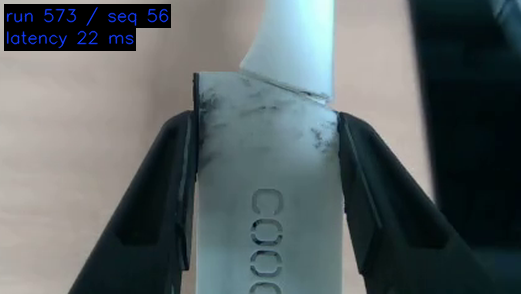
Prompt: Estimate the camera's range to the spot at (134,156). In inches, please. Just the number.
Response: 11.0

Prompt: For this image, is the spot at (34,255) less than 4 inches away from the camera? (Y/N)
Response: N

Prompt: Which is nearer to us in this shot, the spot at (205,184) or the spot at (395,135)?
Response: spot at (205,184)

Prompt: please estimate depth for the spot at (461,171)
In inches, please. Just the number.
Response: 12.3

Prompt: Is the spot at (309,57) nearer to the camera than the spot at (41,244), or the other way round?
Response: spot at (309,57)

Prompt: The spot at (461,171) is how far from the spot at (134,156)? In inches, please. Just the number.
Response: 9.4

